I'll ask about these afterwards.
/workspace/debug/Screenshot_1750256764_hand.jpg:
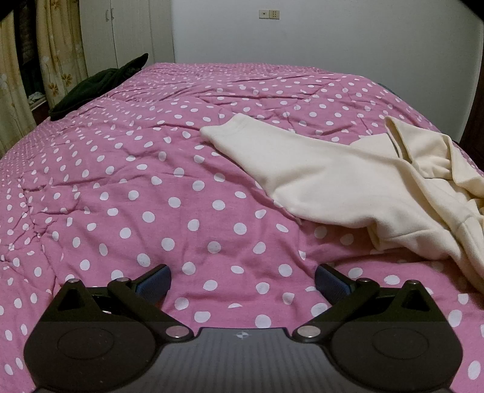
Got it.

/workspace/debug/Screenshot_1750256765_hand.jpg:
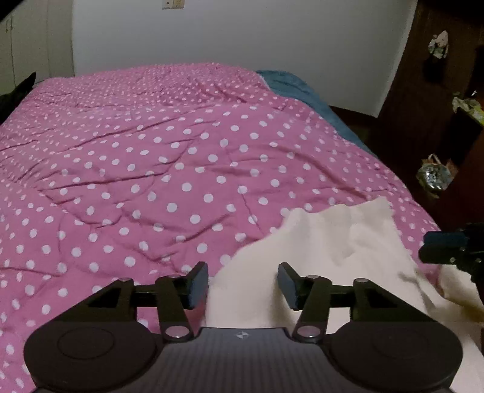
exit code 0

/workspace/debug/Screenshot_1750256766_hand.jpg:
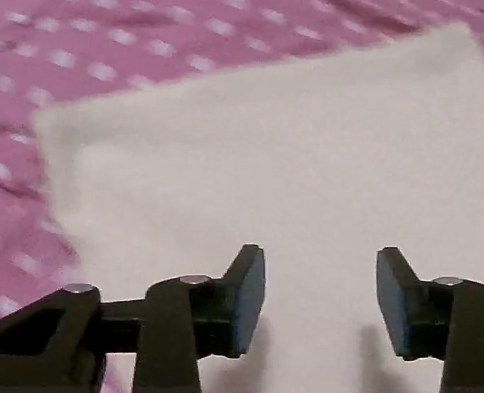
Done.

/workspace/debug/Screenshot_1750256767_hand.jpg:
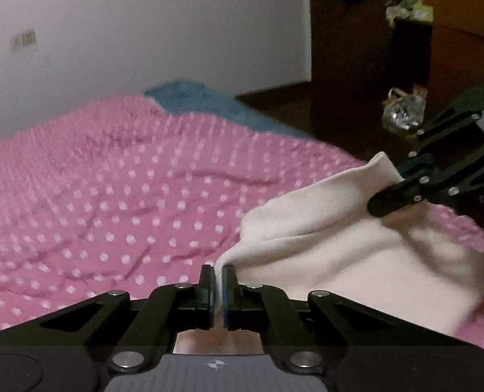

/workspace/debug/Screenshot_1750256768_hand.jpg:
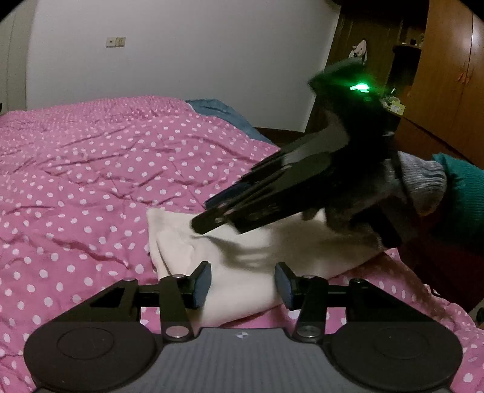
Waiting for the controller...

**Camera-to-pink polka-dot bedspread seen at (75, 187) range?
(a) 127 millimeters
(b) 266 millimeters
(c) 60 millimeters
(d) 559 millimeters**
(b)

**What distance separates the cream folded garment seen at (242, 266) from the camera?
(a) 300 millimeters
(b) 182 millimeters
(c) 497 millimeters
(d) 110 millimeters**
(b)

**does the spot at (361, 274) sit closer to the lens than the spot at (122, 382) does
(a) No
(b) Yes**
(a)

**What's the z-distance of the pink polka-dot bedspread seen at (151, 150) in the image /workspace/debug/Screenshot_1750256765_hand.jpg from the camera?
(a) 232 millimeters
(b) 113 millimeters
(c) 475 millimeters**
(a)

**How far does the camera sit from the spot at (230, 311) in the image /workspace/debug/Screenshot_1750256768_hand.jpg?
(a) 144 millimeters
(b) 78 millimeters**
(a)

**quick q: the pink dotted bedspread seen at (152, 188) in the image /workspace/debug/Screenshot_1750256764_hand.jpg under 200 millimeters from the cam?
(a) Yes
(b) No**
(a)

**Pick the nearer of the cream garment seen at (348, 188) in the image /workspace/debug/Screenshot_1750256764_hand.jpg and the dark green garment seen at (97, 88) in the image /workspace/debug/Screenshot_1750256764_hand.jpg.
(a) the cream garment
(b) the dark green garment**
(a)

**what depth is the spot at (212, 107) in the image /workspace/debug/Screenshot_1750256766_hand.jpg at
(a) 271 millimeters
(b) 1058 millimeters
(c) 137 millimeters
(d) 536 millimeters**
(a)

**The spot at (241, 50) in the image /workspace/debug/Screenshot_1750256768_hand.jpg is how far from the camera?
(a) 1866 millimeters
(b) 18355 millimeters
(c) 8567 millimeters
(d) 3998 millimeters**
(a)

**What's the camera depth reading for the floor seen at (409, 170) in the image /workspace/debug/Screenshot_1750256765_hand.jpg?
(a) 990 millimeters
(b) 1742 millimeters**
(b)

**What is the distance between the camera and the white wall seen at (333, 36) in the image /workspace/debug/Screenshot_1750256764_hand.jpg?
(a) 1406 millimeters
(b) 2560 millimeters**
(a)

